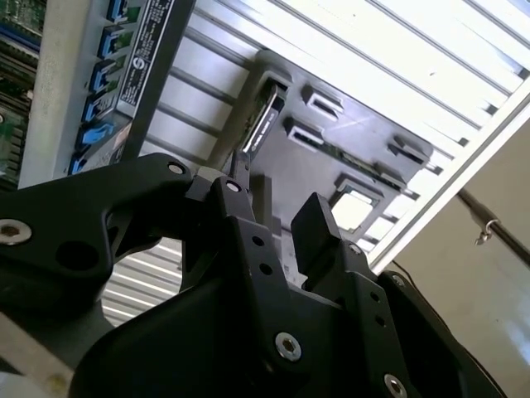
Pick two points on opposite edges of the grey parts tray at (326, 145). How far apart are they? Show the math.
Physical span ≈ 21.1 cm
Edges: (231, 112), (387, 203)
Apparent span = sqrt((387 - 231)^2 + (203 - 112)^2) = 181 px
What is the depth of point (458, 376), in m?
0.080
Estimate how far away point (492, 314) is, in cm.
180.8
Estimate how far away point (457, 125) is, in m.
0.350
